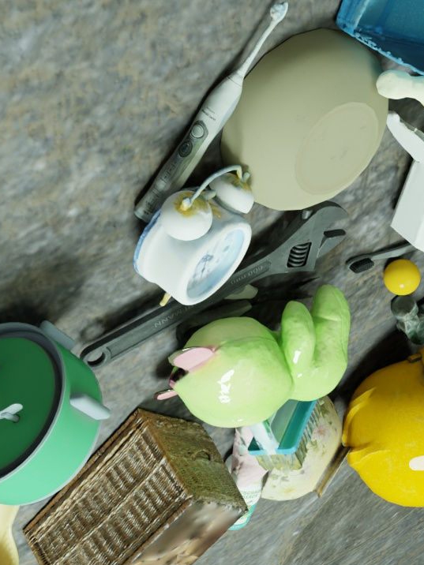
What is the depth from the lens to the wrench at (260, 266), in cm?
63.5
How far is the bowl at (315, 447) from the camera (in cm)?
87.8
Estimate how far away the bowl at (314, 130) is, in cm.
57.5
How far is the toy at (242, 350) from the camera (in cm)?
68.2
